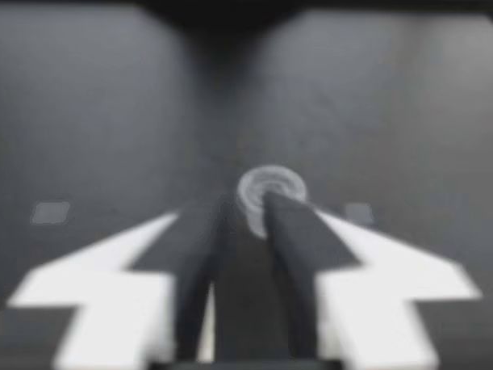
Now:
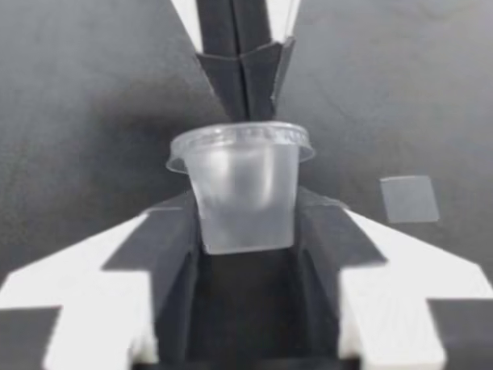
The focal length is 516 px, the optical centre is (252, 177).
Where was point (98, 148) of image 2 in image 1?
[207, 188]
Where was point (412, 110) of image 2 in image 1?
[359, 175]
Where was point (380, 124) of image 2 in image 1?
[343, 181]
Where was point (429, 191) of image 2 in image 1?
[366, 209]
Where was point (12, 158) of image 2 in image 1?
[167, 192]
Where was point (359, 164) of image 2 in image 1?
[332, 197]
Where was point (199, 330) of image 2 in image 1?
[257, 261]
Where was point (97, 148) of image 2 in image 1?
[206, 188]
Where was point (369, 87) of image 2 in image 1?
[338, 165]
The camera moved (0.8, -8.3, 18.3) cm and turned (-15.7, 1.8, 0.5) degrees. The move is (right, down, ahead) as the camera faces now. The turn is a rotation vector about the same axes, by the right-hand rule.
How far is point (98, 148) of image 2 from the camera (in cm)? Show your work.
Match in image 1: (207, 188)
Lens distortion: small
Corrected for the turn = (207, 188) rotated by (15.7, -1.8, -0.5) degrees = (188, 44)
Disparity in y = 44 - 148 = -104 px
Pixels from centre = 44 - 177 = -133 px
Depth = (focal length * move down - pixels from centre * move ahead) / disparity = (516 * (-8.3) - (-133) * 18.3) / (-104) = (-4282.8 - (-2433.9)) / (-104) = -1848.9 / (-104) = 17.8 cm
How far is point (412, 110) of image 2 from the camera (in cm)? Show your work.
Match in image 1: (359, 175)
Lens distortion: small
Corrected for the turn = (359, 175) rotated by (15.7, -1.8, -0.5) degrees = (345, 29)
Disparity in y = 29 - 110 = -81 px
Pixels from centre = 29 - 177 = -148 px
Depth = (focal length * move down - pixels from centre * move ahead) / disparity = (516 * (-8.3) - (-148) * 18.3) / (-81) = (-4282.8 - (-2708.4)) / (-81) = -1574.4 / (-81) = 19.4 cm
